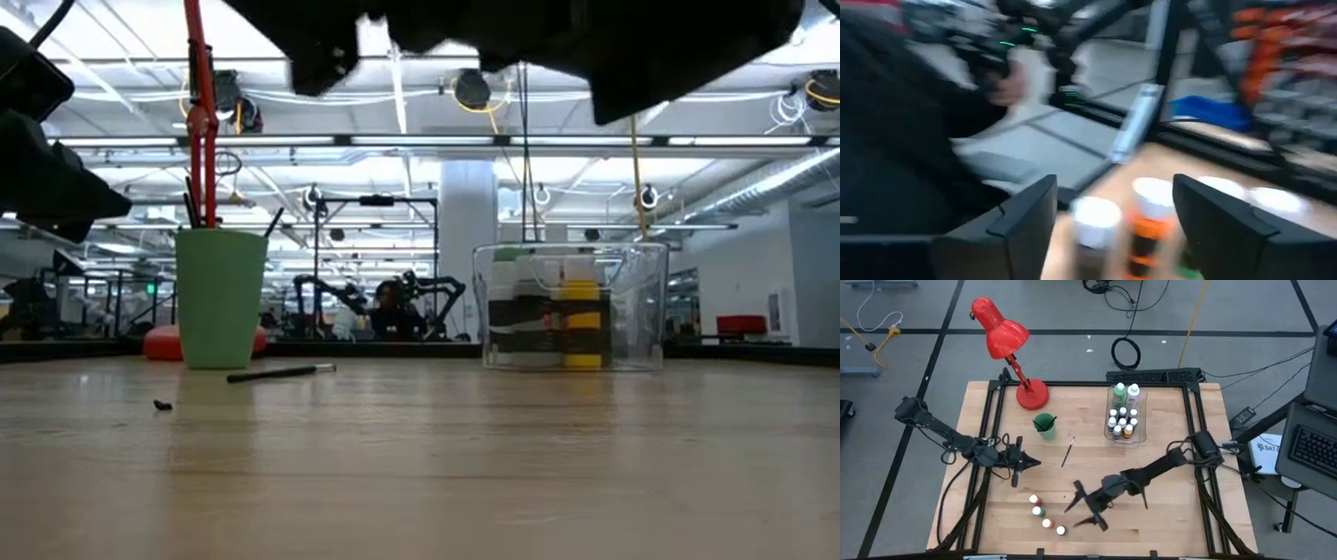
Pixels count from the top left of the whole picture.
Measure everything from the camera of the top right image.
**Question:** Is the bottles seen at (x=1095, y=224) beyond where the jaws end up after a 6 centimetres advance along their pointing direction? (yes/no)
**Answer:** No.

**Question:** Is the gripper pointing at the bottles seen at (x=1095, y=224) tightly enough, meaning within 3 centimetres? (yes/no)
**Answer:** No.

